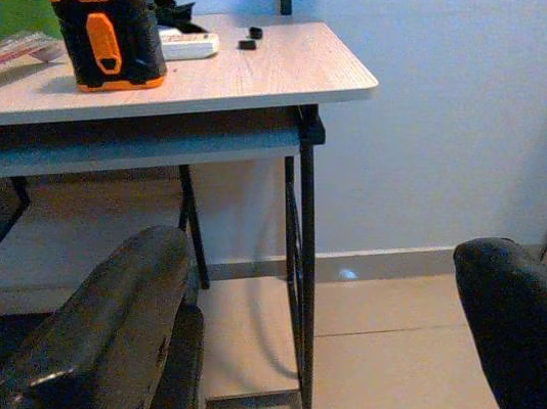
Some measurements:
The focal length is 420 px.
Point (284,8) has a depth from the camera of 0.713 m.
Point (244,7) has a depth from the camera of 0.723 m.
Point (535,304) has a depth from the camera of 0.068 m.
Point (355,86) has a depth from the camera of 0.400 m.
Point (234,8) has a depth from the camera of 0.723 m.
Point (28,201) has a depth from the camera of 0.859 m.
